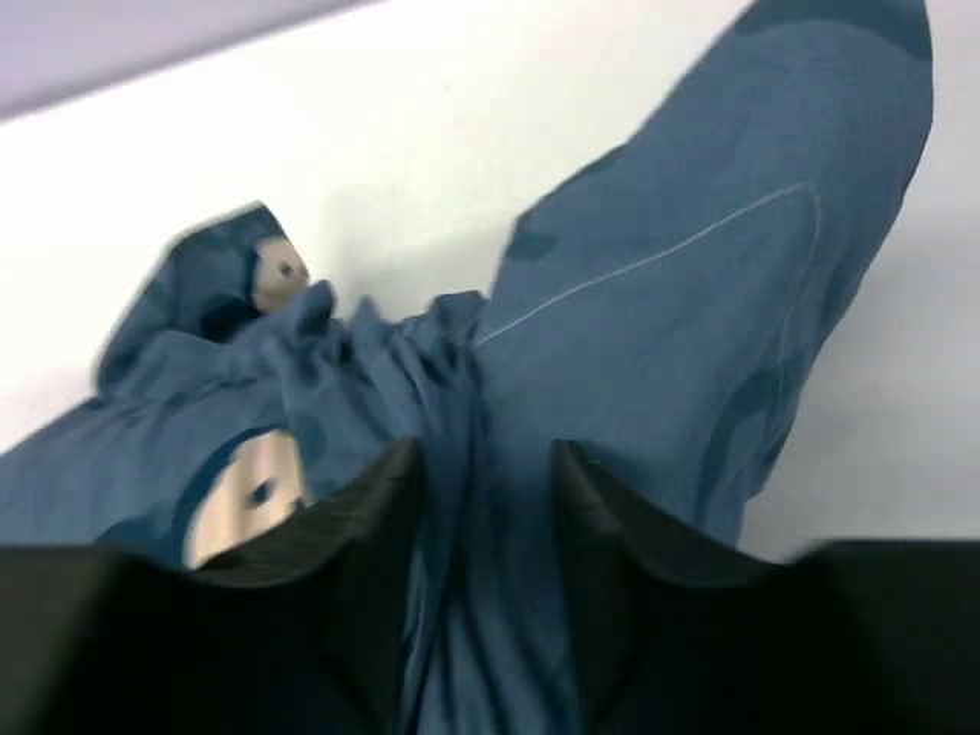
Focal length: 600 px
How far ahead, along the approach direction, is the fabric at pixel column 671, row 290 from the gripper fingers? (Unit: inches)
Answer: 1
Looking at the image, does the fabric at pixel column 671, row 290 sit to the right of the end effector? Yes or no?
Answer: Yes.
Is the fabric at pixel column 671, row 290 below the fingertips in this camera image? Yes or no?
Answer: No.
